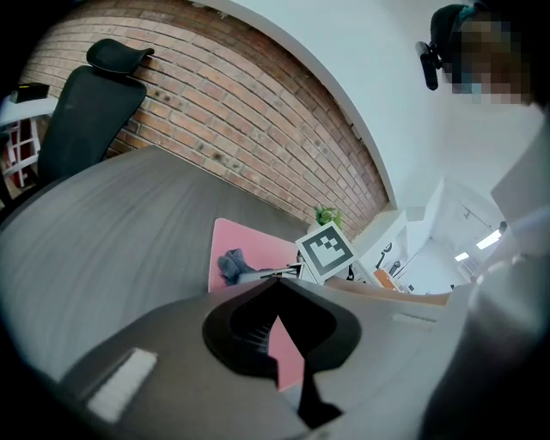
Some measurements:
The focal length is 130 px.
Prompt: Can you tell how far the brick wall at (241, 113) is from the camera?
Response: Approximately 47.4 cm.

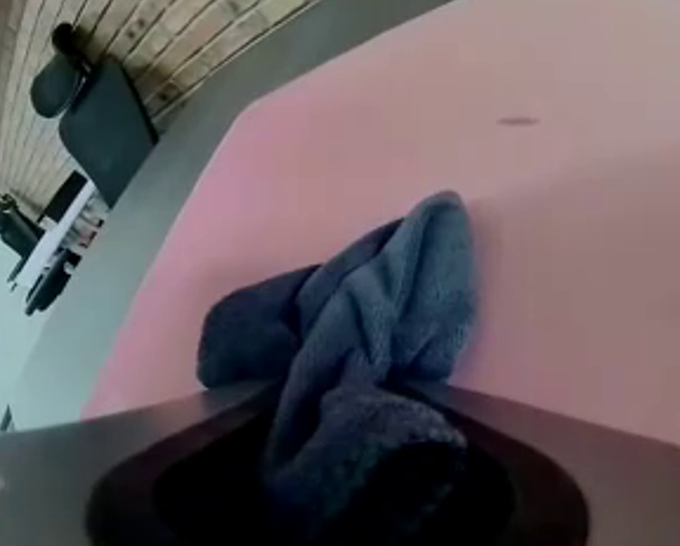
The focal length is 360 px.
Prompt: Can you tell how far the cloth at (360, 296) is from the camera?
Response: Approximately 11.4 cm.

